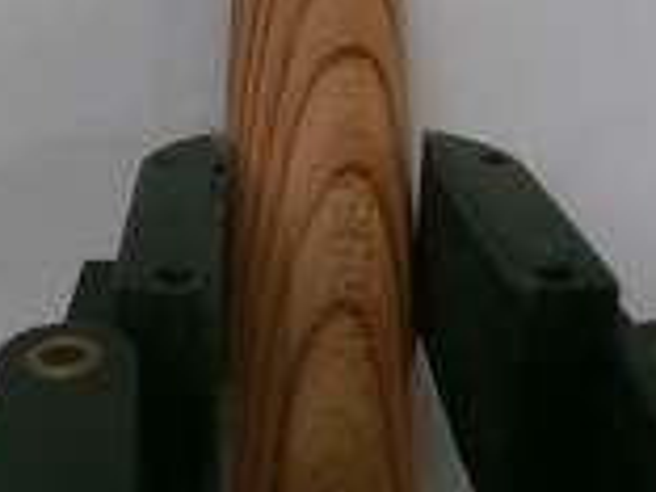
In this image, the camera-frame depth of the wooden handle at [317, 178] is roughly 3.7 inches.
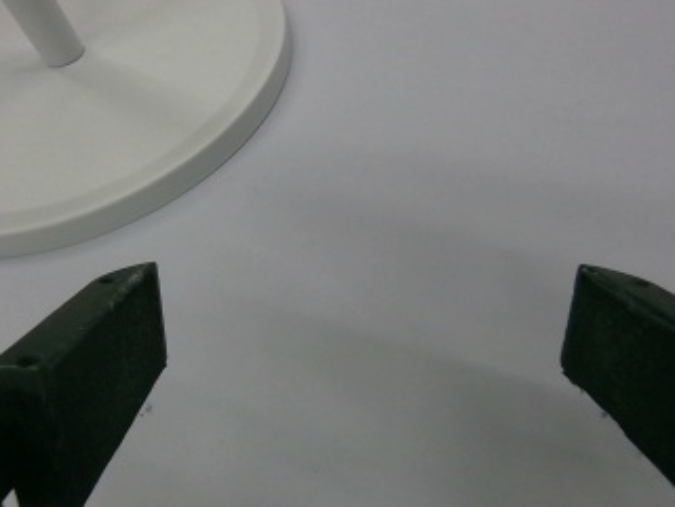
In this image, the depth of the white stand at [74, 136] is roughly 6.8 inches.
